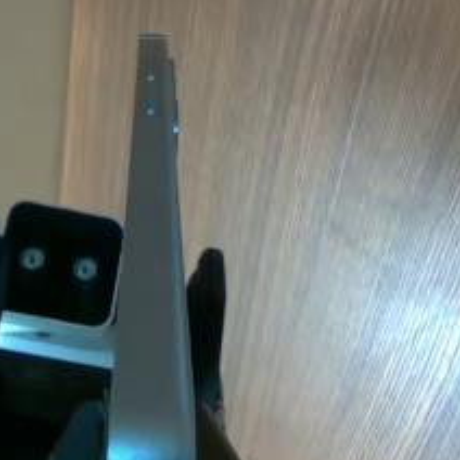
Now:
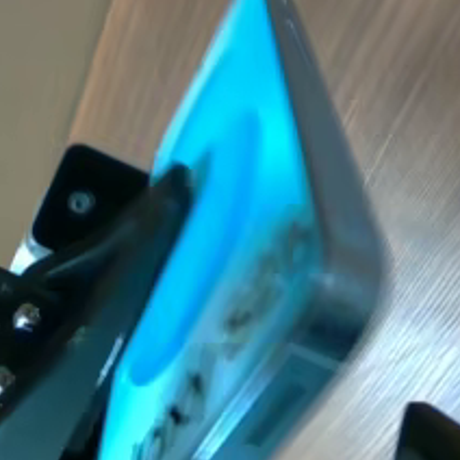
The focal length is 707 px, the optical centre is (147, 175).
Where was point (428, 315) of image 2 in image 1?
[430, 288]
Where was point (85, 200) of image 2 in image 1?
[38, 256]
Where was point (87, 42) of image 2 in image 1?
[57, 90]
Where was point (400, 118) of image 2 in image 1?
[359, 100]
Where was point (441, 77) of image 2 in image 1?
[387, 52]
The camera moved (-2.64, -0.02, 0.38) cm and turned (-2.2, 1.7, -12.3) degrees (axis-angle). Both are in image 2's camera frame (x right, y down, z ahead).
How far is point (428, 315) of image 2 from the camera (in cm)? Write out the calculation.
In image 1: (430, 288)
Lens distortion: small
Corrected for the turn = (430, 288) rotated by (2.2, -1.7, 12.3) degrees = (377, 314)
Parallax in x = 377 - 428 = -51 px
Pixels from centre = 377 - 147 = 230 px
Depth = (focal length * move right - pixels from centre * move ahead) / parallax = (707 * (-2.64) - 230 * 0.38) / (-51) = (-1866.48 - 87.4) / (-51) = -1953.88 / (-51) = 38.3 cm
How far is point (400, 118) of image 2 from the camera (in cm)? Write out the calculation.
In image 1: (359, 100)
Lens distortion: small
Corrected for the turn = (359, 100) rotated by (2.2, -1.7, 12.3) degrees = (351, 118)
Parallax in x = 351 - 400 = -49 px
Pixels from centre = 351 - 147 = 204 px
Depth = (focal length * move right - pixels from centre * move ahead) / parallax = (707 * (-2.64) - 204 * 0.38) / (-49) = (-1866.48 - 77.52) / (-49) = -1944 / (-49) = 39.7 cm
